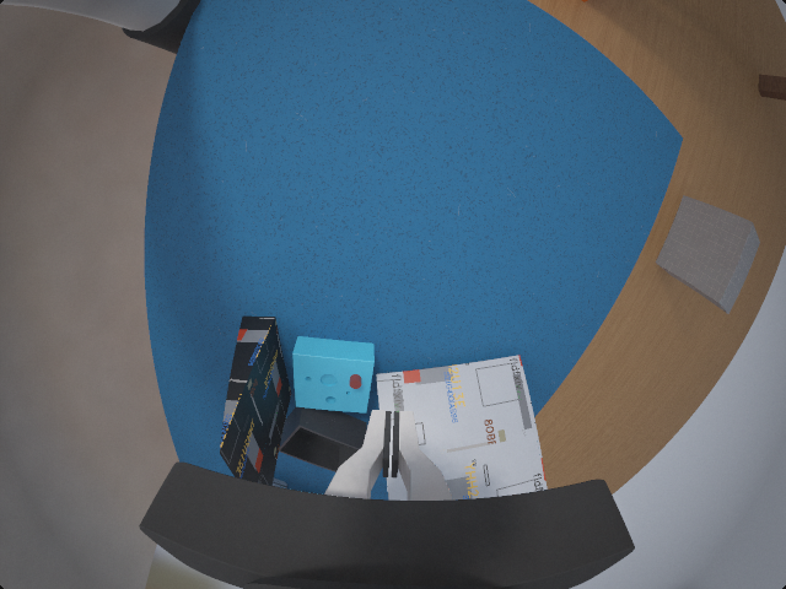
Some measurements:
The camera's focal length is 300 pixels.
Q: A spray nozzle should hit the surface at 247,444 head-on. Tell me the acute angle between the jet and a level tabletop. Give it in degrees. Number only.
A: 0
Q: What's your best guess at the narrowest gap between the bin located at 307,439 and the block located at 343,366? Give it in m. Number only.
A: 0.011
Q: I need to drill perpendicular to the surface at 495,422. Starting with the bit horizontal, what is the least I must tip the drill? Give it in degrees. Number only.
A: 33
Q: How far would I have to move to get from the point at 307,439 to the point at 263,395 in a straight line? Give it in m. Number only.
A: 0.159
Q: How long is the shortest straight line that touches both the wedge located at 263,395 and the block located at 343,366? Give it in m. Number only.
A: 0.011
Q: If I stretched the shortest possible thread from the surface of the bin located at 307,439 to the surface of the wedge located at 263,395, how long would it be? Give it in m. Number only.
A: 0.014
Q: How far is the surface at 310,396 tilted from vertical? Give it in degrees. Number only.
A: 90
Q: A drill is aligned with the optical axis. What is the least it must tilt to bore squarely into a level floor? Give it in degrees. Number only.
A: 27
